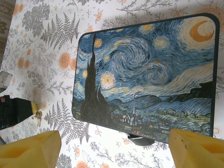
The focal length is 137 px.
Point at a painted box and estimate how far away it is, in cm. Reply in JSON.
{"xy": [146, 73], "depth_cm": 15.0}
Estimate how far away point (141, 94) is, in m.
0.151
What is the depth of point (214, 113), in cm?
11.8
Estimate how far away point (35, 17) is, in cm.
42.6
